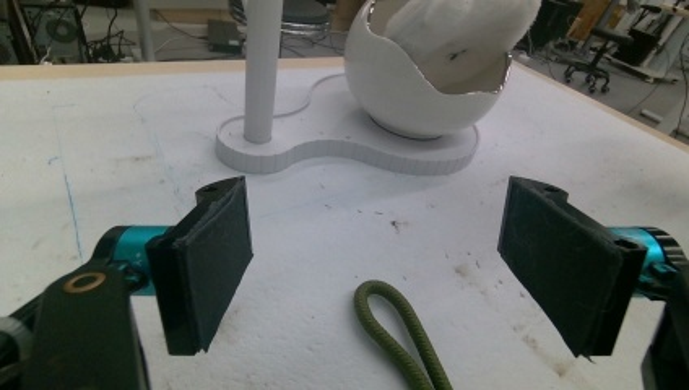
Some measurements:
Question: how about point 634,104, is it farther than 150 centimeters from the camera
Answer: Yes

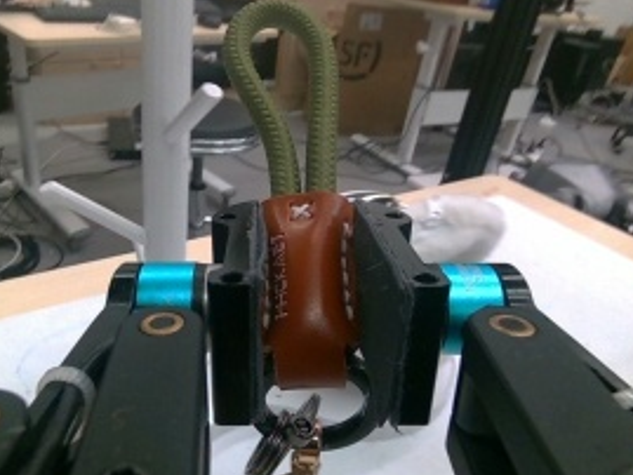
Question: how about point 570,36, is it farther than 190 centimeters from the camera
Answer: Yes

